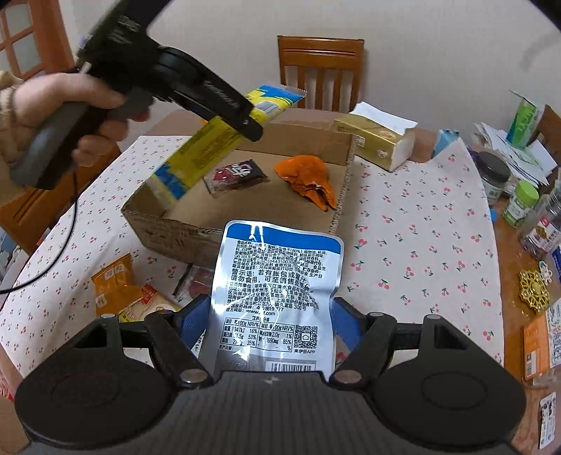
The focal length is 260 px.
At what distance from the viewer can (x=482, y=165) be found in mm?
310

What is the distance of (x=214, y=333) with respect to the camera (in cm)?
12.5

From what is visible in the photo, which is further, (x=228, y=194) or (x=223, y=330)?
(x=228, y=194)

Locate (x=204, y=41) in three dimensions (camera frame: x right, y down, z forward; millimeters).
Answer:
(-347, -1035, 1033)

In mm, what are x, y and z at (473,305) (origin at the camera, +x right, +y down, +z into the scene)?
(250, 81, 245)

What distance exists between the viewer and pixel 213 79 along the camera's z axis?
0.16 metres

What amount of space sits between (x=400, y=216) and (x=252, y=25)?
117.7cm

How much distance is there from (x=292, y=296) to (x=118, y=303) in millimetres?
241

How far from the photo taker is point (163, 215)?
0.36m

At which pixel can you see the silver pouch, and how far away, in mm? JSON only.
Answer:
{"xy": [276, 290], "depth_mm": 133}

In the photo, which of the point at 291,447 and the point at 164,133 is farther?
the point at 164,133

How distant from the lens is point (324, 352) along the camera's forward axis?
0.12 meters

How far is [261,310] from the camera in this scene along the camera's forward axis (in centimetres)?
12.9

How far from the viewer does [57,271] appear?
13.19 inches

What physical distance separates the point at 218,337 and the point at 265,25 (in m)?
1.32

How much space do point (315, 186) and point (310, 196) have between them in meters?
0.01

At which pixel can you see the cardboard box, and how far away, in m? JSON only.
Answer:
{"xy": [280, 203], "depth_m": 0.363}

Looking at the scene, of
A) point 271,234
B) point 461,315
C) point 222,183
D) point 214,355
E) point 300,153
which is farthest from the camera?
point 300,153

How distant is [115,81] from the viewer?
0.14 m
